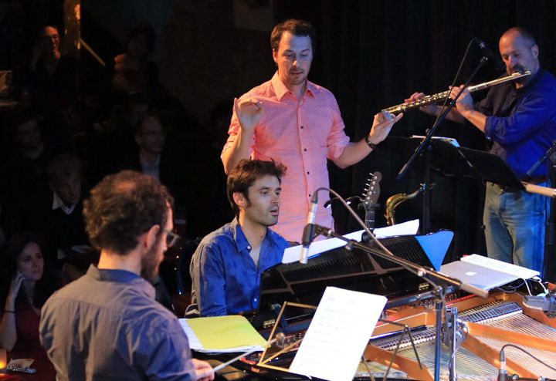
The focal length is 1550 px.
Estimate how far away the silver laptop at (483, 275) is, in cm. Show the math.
Opposite edges: (442, 265), (505, 284)
Actual size across the line of sight ~ 27.8 cm
Size in pixels = sqrt((505 - 442)**2 + (284 - 265)**2) = 66 px
Distance from the camera = focal length * actual size / size in pixels = 1550 * 27.8 / 66 = 652.9 cm
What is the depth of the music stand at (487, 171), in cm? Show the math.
Opposite edges: (456, 148), (525, 189)
Actual size across the line of sight ~ 43.9 cm
Size in pixels = sqrt((525 - 456)**2 + (189 - 148)**2) = 80 px
Distance from the camera = focal length * actual size / size in pixels = 1550 * 43.9 / 80 = 850.6 cm
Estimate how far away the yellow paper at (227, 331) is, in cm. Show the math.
Opposite edges: (179, 319), (266, 343)
Actual size across the line of sight ~ 31.0 cm
Size in pixels = sqrt((266 - 179)**2 + (343 - 319)**2) = 90 px
Distance from the camera = focal length * actual size / size in pixels = 1550 * 31.0 / 90 = 533.9 cm
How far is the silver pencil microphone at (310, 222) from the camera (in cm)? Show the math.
Opposite edges: (314, 192), (304, 264)
Actual size across the line of sight ~ 21.6 cm
Size in pixels = sqrt((314 - 304)**2 + (264 - 192)**2) = 73 px
Distance from the camera = focal length * actual size / size in pixels = 1550 * 21.6 / 73 = 458.6 cm
